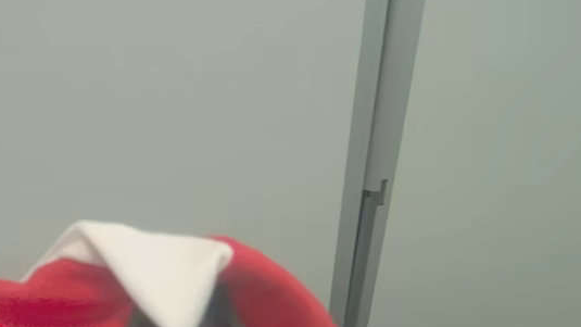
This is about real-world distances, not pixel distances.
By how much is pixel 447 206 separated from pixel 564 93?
20.5 cm

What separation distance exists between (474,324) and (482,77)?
1.222 ft

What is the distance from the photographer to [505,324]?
87.3 centimetres

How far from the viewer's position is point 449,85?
0.702m

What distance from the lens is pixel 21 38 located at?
0.480m

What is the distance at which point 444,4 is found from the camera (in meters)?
0.668

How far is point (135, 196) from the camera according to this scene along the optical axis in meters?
0.569

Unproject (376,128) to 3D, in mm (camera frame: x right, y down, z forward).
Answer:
(100, -40, 685)

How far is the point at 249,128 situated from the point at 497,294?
0.486 metres

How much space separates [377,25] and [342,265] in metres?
0.297

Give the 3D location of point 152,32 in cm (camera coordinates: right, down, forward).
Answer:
(-13.7, -13.1, 53.2)

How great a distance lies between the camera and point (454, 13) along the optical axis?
2.222ft

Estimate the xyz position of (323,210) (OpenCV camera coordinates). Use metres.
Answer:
(0.038, 0.058, 0.677)

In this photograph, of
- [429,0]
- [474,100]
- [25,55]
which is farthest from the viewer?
[474,100]

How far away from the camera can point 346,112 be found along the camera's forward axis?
0.653 metres

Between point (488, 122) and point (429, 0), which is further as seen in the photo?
point (488, 122)

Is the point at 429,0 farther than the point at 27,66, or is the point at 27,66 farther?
the point at 429,0

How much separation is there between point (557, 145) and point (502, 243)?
0.151m

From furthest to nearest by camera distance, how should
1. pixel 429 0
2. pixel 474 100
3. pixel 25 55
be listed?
pixel 474 100 → pixel 429 0 → pixel 25 55

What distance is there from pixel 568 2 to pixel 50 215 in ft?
2.173

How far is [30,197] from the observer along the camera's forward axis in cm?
52.2

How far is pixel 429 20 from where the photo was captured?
668mm
